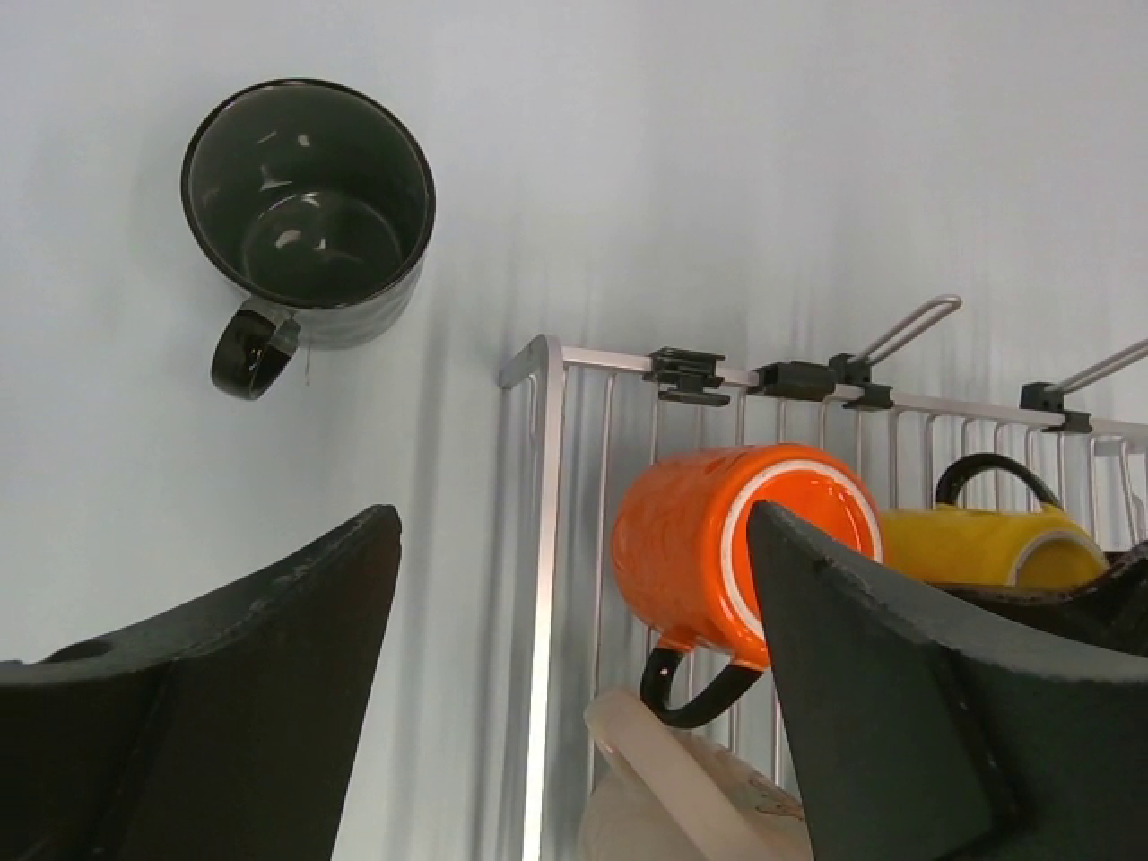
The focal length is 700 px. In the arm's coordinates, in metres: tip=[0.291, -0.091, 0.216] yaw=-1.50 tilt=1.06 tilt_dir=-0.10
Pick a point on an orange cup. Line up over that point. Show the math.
Orange cup: pixel (678, 546)
Spot straight below the gripper: (456, 535)
Error right in the picture ≈ 0.070 m
Error up in the picture ≈ -0.006 m
Picture right, in the arm's axes = (cos(yaw), sin(yaw)) = (cos(-1.50), sin(-1.50)) = (0.071, -0.997)
Picture up, in the arm's axes = (-sin(yaw), cos(yaw)) = (0.997, 0.071)
Move = error right * picture right + error up * picture up = 0.070 * (0.071, -0.997) + (-0.006) * (0.997, 0.071) = (-0.001, -0.070) m
Target = tip + move = (0.291, -0.091) + (-0.001, -0.070) = (0.290, -0.161) m
Distance to move = sqrt((-0.001)^2 + (-0.070)^2) = 0.070 m
Lined up to begin with (within 0.02 m)? 0.070 >= 0.02, so no
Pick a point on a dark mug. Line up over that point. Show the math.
Dark mug: pixel (309, 187)
Spot straight below the gripper: (456, 535)
Error right in the picture ≈ -0.075 m
Error up in the picture ≈ 0.163 m
Picture right, in the arm's axes = (cos(yaw), sin(yaw)) = (cos(-1.50), sin(-1.50)) = (0.071, -0.997)
Picture up, in the arm's axes = (-sin(yaw), cos(yaw)) = (0.997, 0.071)
Move = error right * picture right + error up * picture up = -0.075 * (0.071, -0.997) + 0.163 * (0.997, 0.071) = (0.157, 0.086) m
Target = tip + move = (0.291, -0.091) + (0.157, 0.086) = (0.448, -0.005) m
Distance to move = sqrt(0.157^2 + 0.086^2) = 0.179 m
Lined up to begin with (within 0.02 m)? 0.179 >= 0.02, so no
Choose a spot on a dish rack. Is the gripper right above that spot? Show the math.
Dish rack: pixel (592, 417)
Spot straight below the gripper: (456, 535)
Error right in the picture ≈ 0.071 m
Error up in the picture ≈ 0.062 m
Picture right, in the arm's axes = (cos(yaw), sin(yaw)) = (cos(-1.50), sin(-1.50)) = (0.071, -0.997)
Picture up, in the arm's axes = (-sin(yaw), cos(yaw)) = (0.997, 0.071)
Move = error right * picture right + error up * picture up = 0.071 * (0.071, -0.997) + 0.062 * (0.997, 0.071) = (0.067, -0.066) m
Target = tip + move = (0.291, -0.091) + (0.067, -0.066) = (0.358, -0.157) m
Distance to move = sqrt(0.067^2 + (-0.066)^2) = 0.094 m
Lined up (within 0.02 m)? 0.094 >= 0.02, so no
